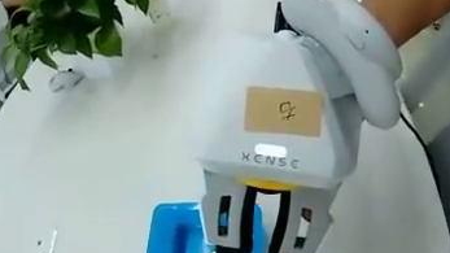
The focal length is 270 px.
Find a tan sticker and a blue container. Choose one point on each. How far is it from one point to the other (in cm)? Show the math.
Tan sticker: at (291, 112), depth: about 8.8 cm
Blue container: at (175, 251), depth: about 31.2 cm
Difference in the image plane: about 15.9 cm
Depth difference = 31.2 - 8.8 = 22.4 cm
Total distance = sqrt(difference in the image plane^2 + depth difference^2) = sqrt(15.9^2 + 22.4^2) = 27.5 cm
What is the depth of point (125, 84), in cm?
53.8
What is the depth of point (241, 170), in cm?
9.3
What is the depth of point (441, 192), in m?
0.33
